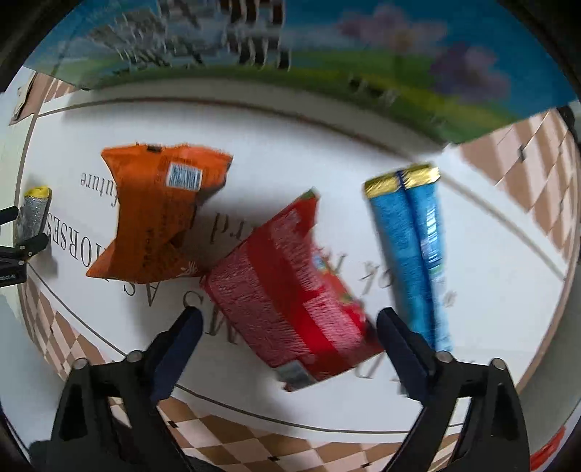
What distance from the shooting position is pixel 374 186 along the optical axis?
0.118 meters

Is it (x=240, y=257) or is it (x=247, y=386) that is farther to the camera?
(x=247, y=386)

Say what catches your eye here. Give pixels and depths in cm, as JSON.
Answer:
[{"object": "red packet", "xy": [291, 291], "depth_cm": 10.6}]

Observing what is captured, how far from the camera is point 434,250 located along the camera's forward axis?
0.381ft

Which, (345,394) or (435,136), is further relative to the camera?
(345,394)

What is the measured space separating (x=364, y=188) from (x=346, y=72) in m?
0.065

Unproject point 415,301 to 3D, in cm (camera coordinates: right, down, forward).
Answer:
(7.7, 3.5, 12.0)

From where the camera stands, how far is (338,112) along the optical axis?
0.371 ft

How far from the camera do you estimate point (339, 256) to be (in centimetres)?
12.6

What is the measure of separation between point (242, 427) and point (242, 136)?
237 mm

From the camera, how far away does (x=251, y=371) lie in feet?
0.459

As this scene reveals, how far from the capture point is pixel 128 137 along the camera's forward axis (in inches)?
4.69

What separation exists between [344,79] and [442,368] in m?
0.136

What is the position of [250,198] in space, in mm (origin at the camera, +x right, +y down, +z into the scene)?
(-23, -26, 123)

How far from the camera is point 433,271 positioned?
117 mm

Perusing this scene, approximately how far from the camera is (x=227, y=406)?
148 millimetres

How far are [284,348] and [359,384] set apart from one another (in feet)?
0.254
